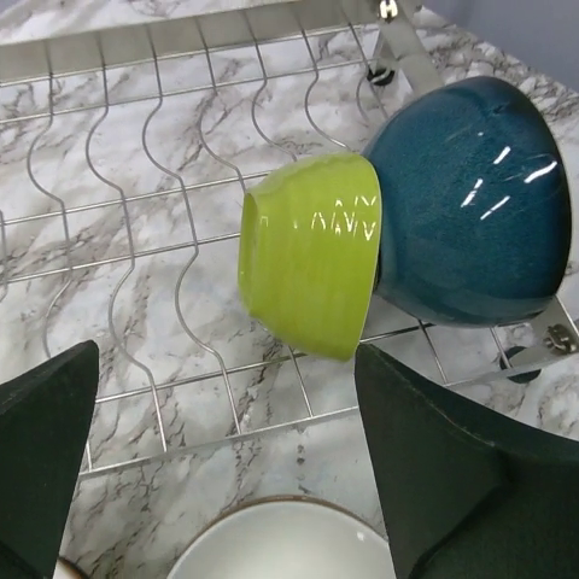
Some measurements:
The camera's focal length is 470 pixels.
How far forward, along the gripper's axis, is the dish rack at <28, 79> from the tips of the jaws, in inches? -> 10
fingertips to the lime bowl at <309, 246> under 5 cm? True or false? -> False
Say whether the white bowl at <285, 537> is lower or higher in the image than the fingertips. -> Lower
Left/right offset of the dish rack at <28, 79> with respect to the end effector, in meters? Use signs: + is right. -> -0.15
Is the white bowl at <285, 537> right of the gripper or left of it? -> right
